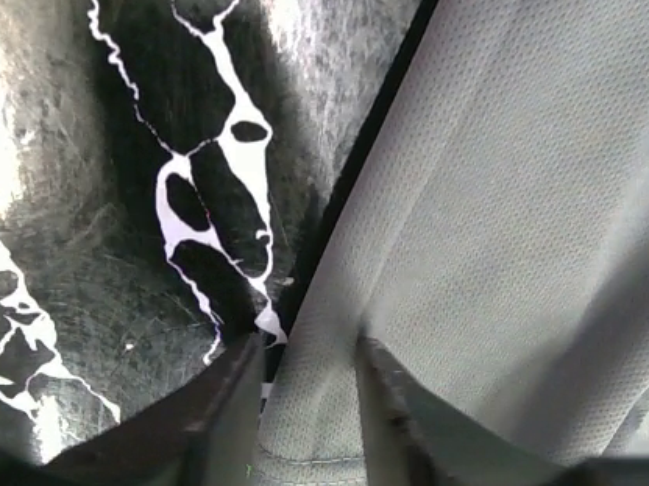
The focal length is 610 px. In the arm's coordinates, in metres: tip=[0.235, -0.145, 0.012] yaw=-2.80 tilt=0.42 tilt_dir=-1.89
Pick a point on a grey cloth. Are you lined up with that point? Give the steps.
Grey cloth: at (571, 235)
Spot straight below the gripper: (305, 355)
Error right in the picture ≈ 0.066 m
Error up in the picture ≈ 0.027 m
Picture right, in the arm's axes = (cos(yaw), sin(yaw)) = (cos(-2.80), sin(-2.80)) = (-0.942, -0.335)
Picture up, in the arm's axes = (-sin(yaw), cos(yaw)) = (0.335, -0.942)
Move = error right * picture right + error up * picture up = 0.066 * (-0.942, -0.335) + 0.027 * (0.335, -0.942) = (-0.053, -0.048) m
Goal = tip + move = (0.235, -0.145) + (-0.053, -0.048) = (0.182, -0.193) m
Length of the move = sqrt((-0.053)^2 + (-0.048)^2) = 0.072 m
Lined up (within 0.02 m)? 0.072 >= 0.02, so no
